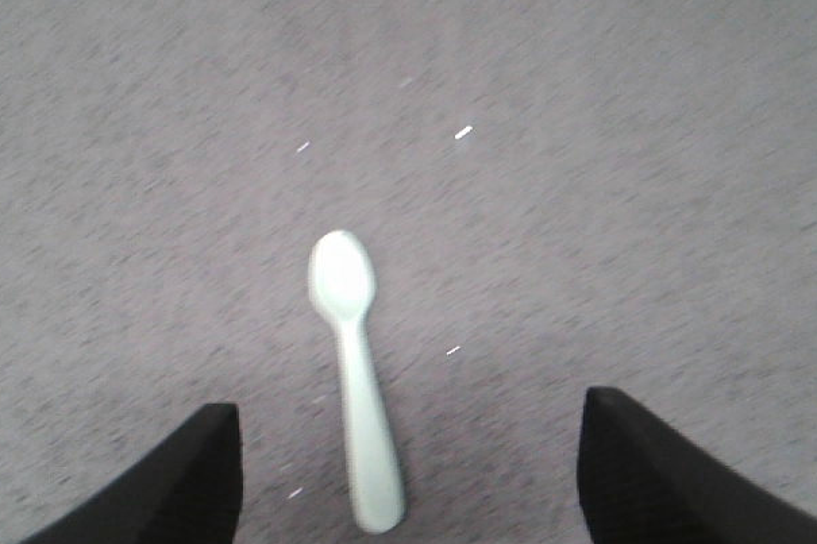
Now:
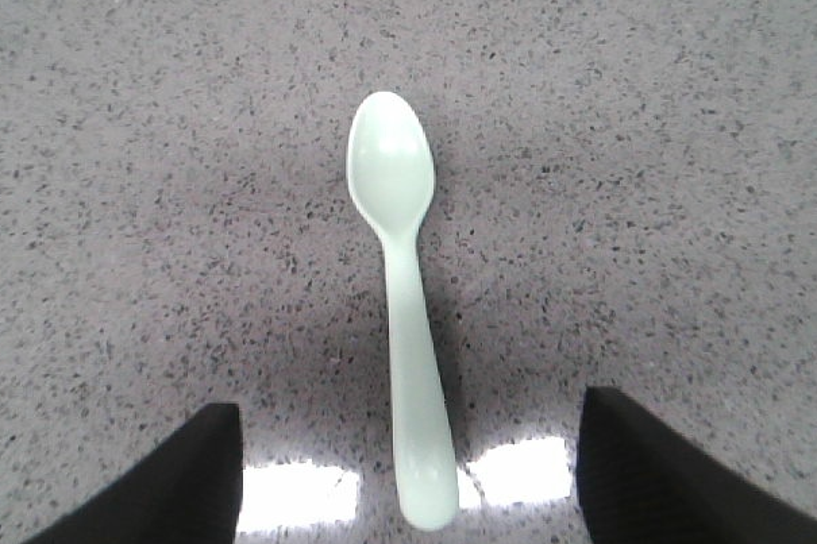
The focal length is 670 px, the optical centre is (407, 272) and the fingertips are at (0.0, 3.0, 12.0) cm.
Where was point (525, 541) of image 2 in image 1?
[456, 539]
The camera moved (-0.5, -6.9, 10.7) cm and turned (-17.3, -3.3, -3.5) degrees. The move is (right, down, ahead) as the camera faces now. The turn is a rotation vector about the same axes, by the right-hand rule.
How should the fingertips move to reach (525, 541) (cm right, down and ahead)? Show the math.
In image 1: (456, 539)
Lens distortion: small
With the camera's turn undone = (456, 539) rotated by (17.3, 3.3, 3.5) degrees = (481, 328)
Disparity in y = 328 - 541 = -213 px
Pixels from centre = 328 - 272 = 56 px
Depth = (focal length × move down - pixels from centre × move ahead) / disparity = (670 × (-6.9) - 56 × 10.7) / (-213) = (-4623 - 599.2) / (-213) = -5222.2 / (-213) = 24.5 cm
Right of the camera = (x - centre x) × depth / focal length = (525 - 407) × 24.5 / 670 = 4.3 cm
Down from the camera = (y - centre y) × depth / focal length = (541 - 272) × 24.5 / 670 = 9.8 cm
From the fingertips = (right, down, depth) - fingertips = (4.3, 9.8, 24.5) - (0.0, 3.0, 12.0) = (4.3, 6.8, 12.5) cm
Would closing now pinch that exact spot? no
